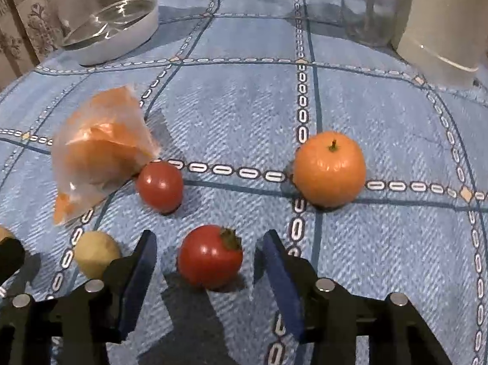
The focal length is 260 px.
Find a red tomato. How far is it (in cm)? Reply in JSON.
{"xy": [211, 251], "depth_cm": 10.5}
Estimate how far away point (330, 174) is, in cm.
11.3
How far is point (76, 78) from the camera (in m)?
0.281
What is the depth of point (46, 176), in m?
0.182
